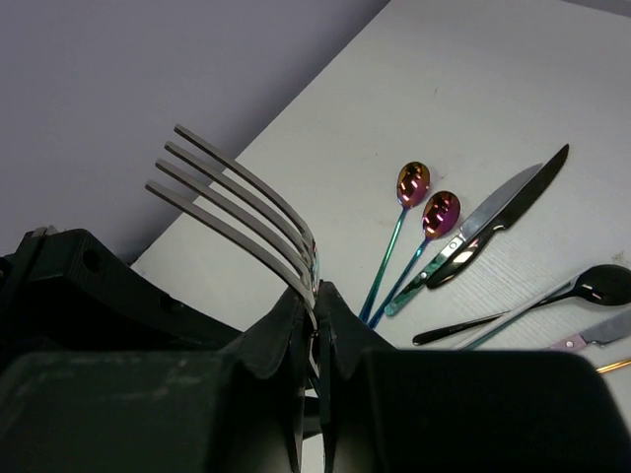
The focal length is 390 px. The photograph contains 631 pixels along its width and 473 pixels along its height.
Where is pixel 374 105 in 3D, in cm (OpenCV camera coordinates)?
(8.7, -18.2, 54.6)

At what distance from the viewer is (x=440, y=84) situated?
1.693ft

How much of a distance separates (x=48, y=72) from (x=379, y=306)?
46.3 cm

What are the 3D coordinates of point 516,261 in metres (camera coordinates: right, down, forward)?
(0.207, 0.027, 0.391)

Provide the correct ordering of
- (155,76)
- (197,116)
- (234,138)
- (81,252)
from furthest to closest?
(234,138), (197,116), (155,76), (81,252)

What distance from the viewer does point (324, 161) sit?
1.776 feet

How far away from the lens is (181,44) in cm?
51.0

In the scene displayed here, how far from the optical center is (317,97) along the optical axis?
1.960ft

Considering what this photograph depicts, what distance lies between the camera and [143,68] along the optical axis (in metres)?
0.500

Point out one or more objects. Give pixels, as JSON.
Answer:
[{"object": "silver fork", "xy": [233, 233]}]

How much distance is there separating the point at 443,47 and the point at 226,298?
457mm

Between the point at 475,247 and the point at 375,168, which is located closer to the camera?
the point at 475,247

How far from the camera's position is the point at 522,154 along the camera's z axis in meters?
0.433

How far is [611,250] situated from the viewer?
1.184 feet

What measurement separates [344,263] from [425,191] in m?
0.126

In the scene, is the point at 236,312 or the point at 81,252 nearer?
the point at 81,252

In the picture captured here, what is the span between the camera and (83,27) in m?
0.436

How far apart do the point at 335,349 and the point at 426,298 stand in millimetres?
357
